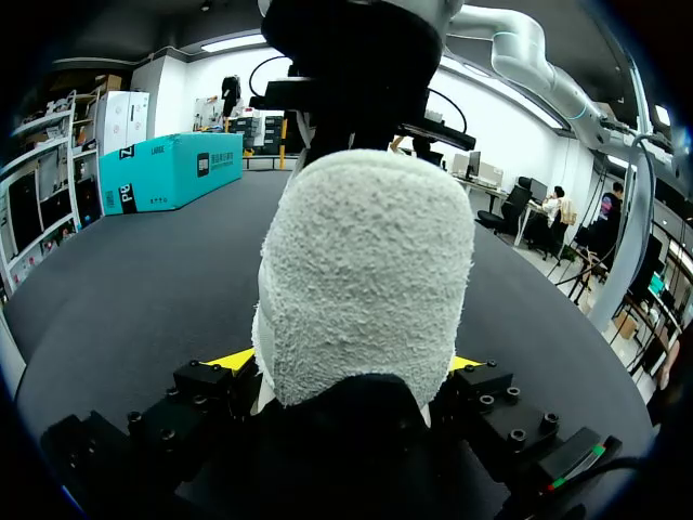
Is the separation between the surface at 243,216 and the camera under 50 centimetres?
yes
From this vantage point, how far off is the surface at 482,387? I need it in cm. Tell me briefly.
6.0 centimetres from the camera.
Find the depth of the surface at 480,193. I need it in cm. Answer in a sentence.
The camera is 303.0 centimetres from the surface at 480,193.
i need the depth for the surface at 483,284
I need it in cm. Tell me briefly.
24.3 centimetres or so.
The surface at 480,193 and the surface at 482,387: distance? I need it in cm. Tell me briefly.
Around 382.5 centimetres, point to point.
I need to know: is the surface at 492,329 over 25 centimetres from the camera?
no
